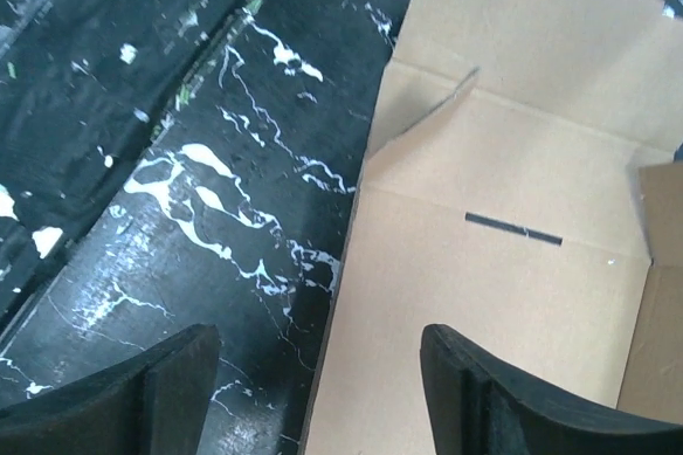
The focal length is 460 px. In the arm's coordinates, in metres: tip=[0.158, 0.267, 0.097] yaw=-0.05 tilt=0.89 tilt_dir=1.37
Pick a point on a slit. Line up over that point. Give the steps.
Slit: at (512, 227)
Spot straight below the gripper: (288, 313)
Gap right in the image ≈ 0.120 m
Gap up in the image ≈ 0.045 m
Image right, in the arm's axes = (cos(yaw), sin(yaw)) = (cos(-0.05), sin(-0.05)) = (0.999, -0.050)
Image up, in the arm's axes = (-sin(yaw), cos(yaw)) = (0.050, 0.999)
Move = gap right × image right + gap up × image up = 0.120 × (0.999, -0.050) + 0.045 × (0.050, 0.999) = (0.122, 0.039) m
Target = tip + move = (0.158, 0.267) + (0.122, 0.039) = (0.280, 0.306) m
Distance to move = √(0.122² + 0.039²) = 0.128 m
Lined up before the move (within 0.02 m)? 0.128 ≥ 0.02, so no
